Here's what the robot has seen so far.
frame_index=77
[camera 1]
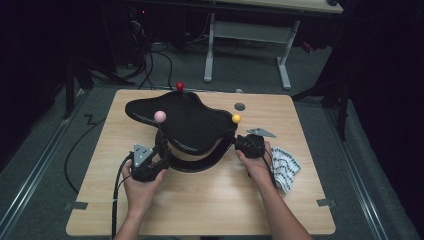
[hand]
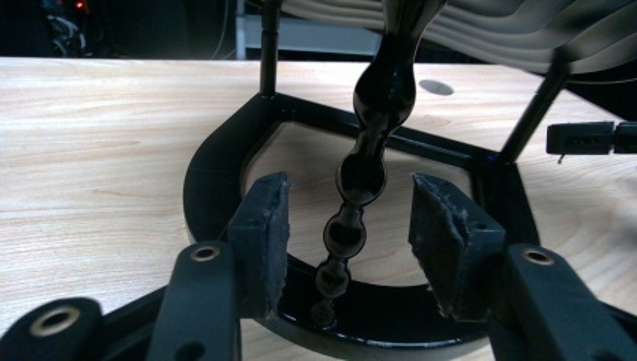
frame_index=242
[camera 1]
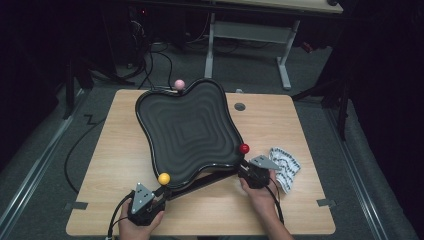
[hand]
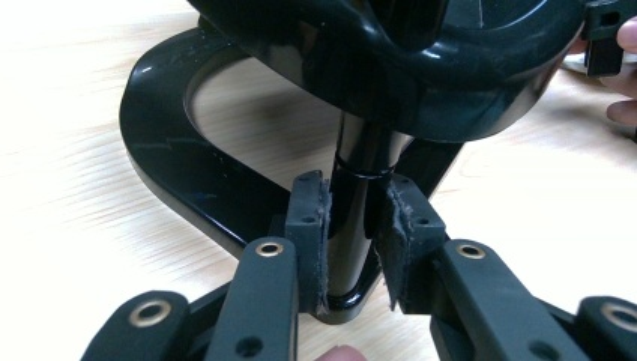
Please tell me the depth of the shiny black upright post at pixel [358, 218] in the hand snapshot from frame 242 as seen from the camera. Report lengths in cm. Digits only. 9.2
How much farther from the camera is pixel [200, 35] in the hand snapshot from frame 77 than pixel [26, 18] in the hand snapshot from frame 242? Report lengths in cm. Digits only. 111.5
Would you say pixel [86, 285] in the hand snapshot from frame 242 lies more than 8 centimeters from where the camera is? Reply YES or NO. YES.
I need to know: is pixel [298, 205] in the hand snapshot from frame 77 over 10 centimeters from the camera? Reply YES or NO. YES.
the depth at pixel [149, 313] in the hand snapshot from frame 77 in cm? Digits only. 6.2
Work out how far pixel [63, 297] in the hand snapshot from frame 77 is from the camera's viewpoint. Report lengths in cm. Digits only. 16.9
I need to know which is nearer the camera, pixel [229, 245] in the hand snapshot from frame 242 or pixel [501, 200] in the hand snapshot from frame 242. pixel [229, 245] in the hand snapshot from frame 242
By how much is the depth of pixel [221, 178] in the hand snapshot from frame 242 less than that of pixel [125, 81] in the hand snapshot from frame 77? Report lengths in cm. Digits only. 20.2
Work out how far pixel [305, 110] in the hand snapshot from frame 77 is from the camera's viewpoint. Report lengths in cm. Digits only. 33.1
